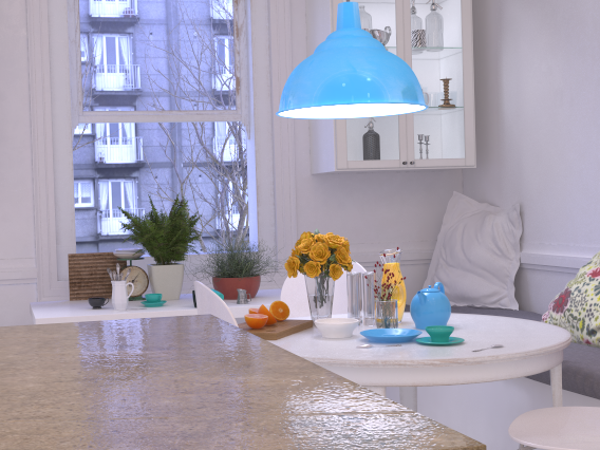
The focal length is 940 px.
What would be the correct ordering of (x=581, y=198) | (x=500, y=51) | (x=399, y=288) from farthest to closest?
(x=500, y=51)
(x=581, y=198)
(x=399, y=288)

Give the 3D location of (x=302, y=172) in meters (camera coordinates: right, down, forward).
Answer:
(0.01, -0.30, 5.34)

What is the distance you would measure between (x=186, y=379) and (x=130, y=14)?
4.22 m

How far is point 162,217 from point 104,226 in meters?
3.83

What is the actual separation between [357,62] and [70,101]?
2173 millimetres

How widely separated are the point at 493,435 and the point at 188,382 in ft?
9.58

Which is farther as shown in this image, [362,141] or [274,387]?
[362,141]

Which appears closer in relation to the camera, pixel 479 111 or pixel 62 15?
pixel 62 15

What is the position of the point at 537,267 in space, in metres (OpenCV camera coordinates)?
(1.21, 0.22, 4.92)

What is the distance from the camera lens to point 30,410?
3.54 ft

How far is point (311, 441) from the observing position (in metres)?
0.92

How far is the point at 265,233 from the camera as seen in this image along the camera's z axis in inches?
209

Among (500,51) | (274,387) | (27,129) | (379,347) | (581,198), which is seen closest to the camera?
(274,387)

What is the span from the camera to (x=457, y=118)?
520 cm

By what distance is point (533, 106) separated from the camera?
16.1 feet

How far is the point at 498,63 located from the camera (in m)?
5.23

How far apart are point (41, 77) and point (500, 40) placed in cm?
248

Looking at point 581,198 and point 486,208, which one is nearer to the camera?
point 581,198

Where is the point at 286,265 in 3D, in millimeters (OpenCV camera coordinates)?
(-48, 145, 3349)

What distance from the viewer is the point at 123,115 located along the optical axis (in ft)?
16.9

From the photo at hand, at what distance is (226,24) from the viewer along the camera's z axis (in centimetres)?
534

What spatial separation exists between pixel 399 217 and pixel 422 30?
108cm

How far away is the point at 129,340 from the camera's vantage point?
5.36ft
